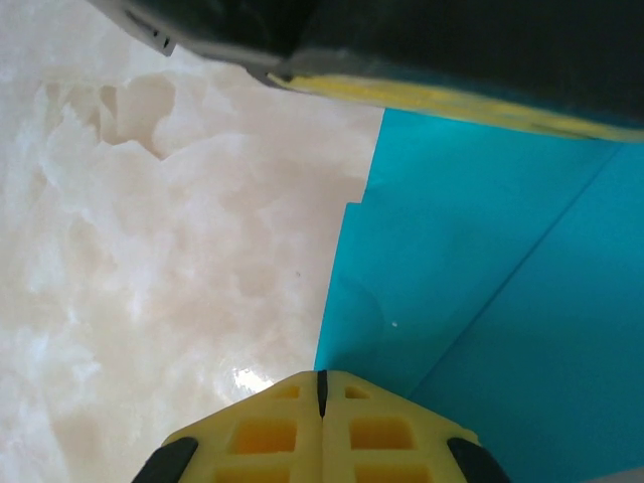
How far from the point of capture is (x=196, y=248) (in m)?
0.12

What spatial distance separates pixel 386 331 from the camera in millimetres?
89

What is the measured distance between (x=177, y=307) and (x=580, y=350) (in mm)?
104

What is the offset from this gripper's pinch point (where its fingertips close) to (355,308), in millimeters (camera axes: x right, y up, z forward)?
(7, 20, 1)

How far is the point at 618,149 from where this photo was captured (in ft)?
0.24

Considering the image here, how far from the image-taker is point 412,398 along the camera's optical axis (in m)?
0.09

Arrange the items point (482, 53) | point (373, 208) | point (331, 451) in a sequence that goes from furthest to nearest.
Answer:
point (373, 208), point (331, 451), point (482, 53)

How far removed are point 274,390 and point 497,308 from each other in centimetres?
4.8

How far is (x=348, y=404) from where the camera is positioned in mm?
75

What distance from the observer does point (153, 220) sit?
129 mm

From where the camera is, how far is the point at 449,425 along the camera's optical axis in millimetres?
67

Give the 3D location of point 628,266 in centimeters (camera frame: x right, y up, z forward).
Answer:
(5.5, -0.4, 7.0)

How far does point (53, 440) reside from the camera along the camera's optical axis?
0.14m

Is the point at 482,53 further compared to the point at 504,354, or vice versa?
the point at 504,354

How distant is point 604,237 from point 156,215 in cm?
12.0

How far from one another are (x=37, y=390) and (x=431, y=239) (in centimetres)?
15.5

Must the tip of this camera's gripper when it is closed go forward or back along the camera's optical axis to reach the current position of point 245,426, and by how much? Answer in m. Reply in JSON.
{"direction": "back", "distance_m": 0.024}

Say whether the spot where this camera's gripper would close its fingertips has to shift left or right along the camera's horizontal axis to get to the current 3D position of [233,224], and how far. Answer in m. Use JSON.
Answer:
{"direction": "left", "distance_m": 0.026}

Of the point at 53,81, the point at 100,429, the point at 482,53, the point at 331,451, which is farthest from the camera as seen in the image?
the point at 53,81

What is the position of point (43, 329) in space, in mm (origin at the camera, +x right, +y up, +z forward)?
(-106, -32, 150)

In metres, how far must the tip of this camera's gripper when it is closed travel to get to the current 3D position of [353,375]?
0.008

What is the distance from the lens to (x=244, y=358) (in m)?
0.11

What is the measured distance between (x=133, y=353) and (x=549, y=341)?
11.8 cm

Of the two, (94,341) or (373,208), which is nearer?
(373,208)

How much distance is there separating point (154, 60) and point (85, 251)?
72 millimetres

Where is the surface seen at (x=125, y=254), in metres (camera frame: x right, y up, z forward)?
(-0.067, -0.003, 0.133)

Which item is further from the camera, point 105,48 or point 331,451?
point 105,48
